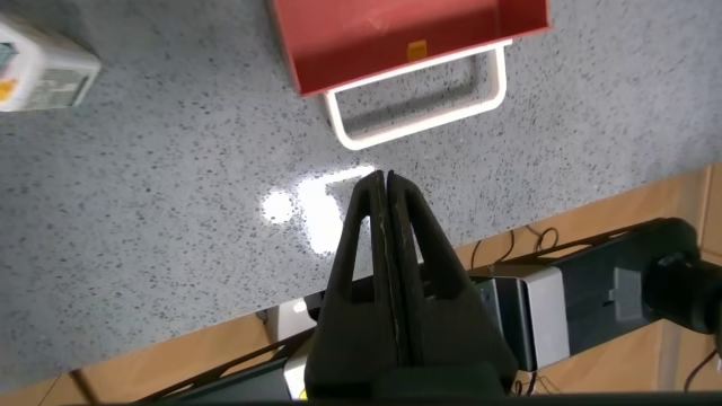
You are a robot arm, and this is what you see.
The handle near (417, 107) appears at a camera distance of 328 mm.
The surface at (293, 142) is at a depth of 311 mm.
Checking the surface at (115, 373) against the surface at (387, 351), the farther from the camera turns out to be the surface at (115, 373).
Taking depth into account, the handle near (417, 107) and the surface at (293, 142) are 115 mm apart.
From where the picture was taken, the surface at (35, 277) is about 291 mm away.
